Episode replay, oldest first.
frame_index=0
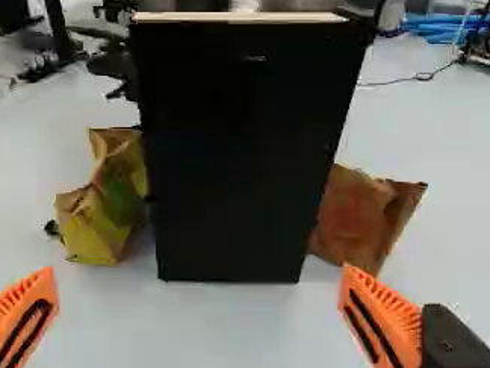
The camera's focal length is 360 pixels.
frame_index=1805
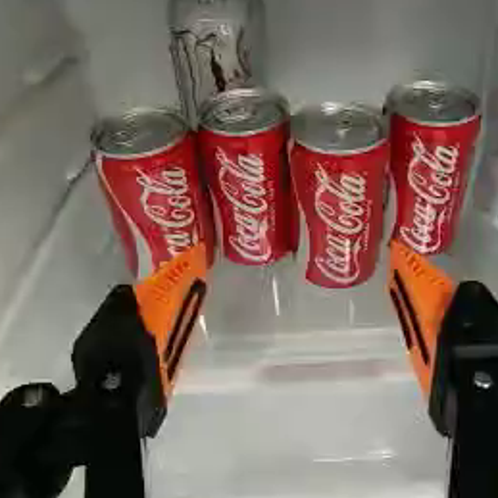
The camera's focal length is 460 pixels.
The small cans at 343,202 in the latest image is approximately 4.9 centimetres in width.
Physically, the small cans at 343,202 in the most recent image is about 10.9 centimetres in length.
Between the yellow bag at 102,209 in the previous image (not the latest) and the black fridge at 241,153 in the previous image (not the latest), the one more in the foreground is the black fridge.
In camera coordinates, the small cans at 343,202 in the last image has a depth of 24.2 centimetres.
